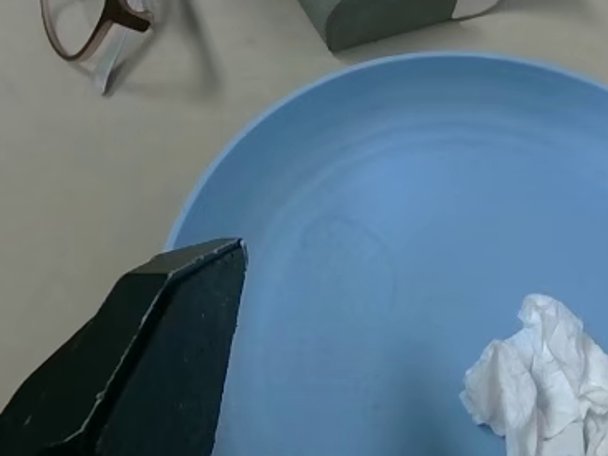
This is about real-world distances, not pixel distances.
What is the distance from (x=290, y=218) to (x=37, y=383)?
0.328ft

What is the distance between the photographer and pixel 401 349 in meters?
0.148

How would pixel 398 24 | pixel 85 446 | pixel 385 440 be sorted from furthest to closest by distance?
pixel 398 24
pixel 385 440
pixel 85 446

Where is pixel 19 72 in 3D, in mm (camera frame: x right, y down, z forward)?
(-77, -43, 185)

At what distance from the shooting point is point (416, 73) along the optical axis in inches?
7.02

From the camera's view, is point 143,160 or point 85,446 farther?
point 143,160

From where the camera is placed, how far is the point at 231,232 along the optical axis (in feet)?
0.494

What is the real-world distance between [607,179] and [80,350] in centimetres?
15.7

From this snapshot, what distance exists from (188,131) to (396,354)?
83mm

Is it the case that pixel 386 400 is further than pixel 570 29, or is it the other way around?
pixel 570 29

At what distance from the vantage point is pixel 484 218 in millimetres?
172

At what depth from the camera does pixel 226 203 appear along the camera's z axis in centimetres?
14.8

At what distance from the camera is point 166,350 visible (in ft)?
0.234

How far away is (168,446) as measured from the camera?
7.2 cm

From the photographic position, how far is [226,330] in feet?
0.310

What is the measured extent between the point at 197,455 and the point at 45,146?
11.8cm

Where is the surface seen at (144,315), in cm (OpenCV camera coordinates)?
(-1.6, 0.9, 7.0)

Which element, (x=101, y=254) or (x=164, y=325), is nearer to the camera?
(x=164, y=325)

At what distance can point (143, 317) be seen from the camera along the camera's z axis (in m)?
0.070

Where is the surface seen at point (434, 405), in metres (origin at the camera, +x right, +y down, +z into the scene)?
(0.028, 0.038, 0.140)

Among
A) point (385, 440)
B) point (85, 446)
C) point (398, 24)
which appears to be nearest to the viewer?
point (85, 446)

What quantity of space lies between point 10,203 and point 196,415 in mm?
107

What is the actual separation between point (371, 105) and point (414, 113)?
14 mm
